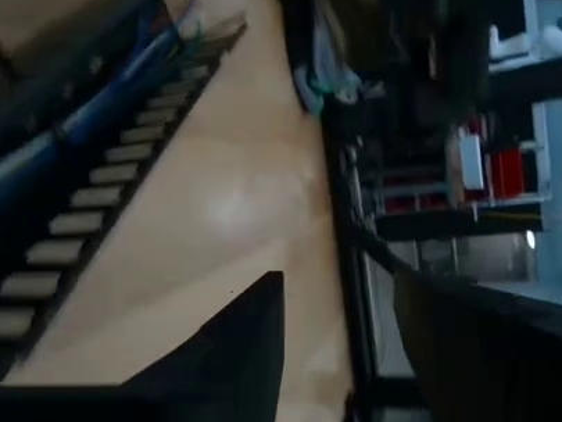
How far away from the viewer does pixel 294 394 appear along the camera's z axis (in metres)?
0.407

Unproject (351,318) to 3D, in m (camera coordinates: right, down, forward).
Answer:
(0.095, 0.144, 0.596)

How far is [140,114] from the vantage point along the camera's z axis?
21.5 cm

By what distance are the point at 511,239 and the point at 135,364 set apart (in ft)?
16.204

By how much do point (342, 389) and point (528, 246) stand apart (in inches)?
180.74

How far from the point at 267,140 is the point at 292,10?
0.169 meters

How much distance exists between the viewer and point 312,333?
1.533 feet

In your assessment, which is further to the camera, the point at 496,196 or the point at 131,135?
the point at 496,196

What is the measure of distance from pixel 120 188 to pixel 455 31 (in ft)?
0.564

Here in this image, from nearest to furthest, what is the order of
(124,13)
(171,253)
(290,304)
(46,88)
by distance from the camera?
(46,88)
(124,13)
(171,253)
(290,304)

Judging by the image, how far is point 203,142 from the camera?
0.300 m

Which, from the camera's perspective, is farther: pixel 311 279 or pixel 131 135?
pixel 311 279

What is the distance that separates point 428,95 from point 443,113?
0.042 ft

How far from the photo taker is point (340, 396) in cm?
54.0

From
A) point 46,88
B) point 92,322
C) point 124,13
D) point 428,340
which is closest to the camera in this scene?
point 428,340

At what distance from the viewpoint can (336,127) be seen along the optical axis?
570 mm

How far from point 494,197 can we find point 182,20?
4046mm

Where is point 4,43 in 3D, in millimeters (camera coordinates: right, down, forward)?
(-103, -63, 173)

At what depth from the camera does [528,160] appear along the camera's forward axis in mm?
4192

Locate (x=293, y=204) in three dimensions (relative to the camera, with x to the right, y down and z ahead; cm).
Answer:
(1.3, -0.6, 44.9)

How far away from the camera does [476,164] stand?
96.82 inches

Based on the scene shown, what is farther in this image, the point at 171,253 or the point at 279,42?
the point at 279,42

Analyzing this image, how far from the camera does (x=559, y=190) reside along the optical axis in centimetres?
418.5
